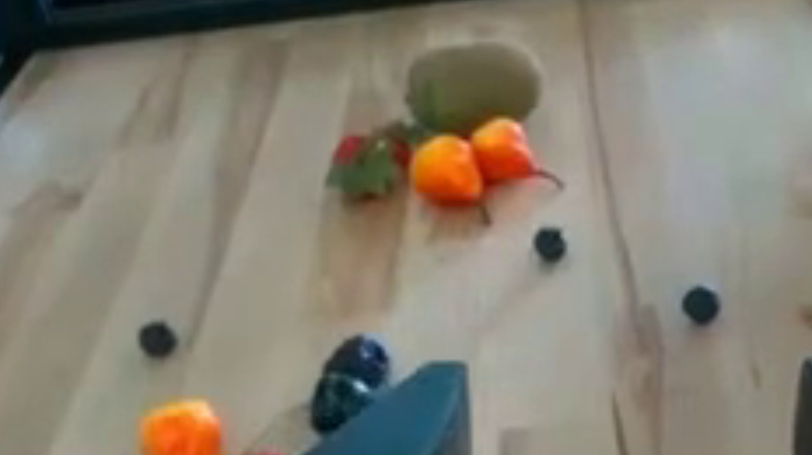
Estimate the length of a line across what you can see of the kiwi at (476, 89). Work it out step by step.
True size: about 6.9 cm
Opposite edges: (407, 89), (540, 89)
Size in the image = 540 - 407 = 133 px
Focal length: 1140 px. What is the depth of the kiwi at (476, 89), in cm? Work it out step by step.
Depth = focal length * true size / size in the image = 1140 * 6.9 / 133 = 59.1 cm
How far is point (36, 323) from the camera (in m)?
0.513
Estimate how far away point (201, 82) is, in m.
0.706
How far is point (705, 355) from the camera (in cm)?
44.5
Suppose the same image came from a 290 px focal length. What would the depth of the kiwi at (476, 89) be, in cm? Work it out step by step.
Depth = focal length * true size / size in the image = 290 * 6.9 / 133 = 15.0 cm
